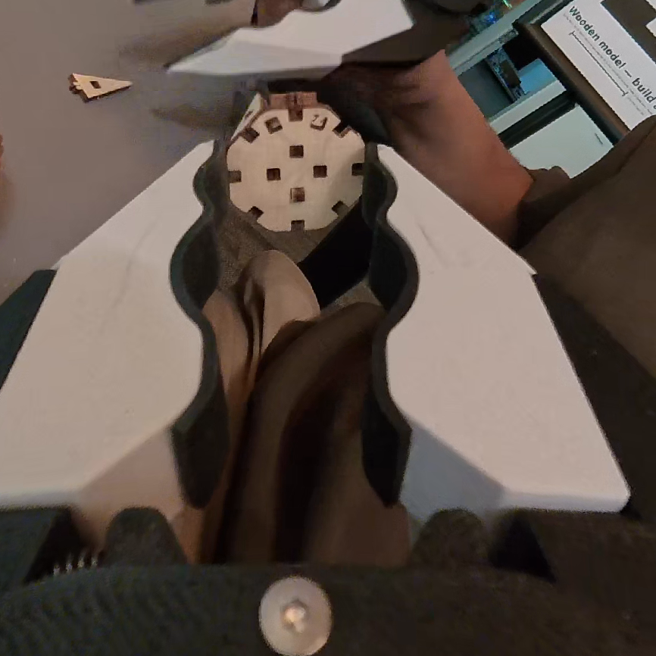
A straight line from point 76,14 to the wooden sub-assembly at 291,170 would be 15.9 cm long.
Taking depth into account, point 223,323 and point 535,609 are 25.1 cm apart.
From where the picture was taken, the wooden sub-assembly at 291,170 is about 13.3 cm away.
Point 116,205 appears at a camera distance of 19.6 cm.
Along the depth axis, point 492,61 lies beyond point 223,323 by 424.9 cm.
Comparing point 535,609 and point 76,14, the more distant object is point 76,14.
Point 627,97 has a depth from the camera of 68.5 cm.
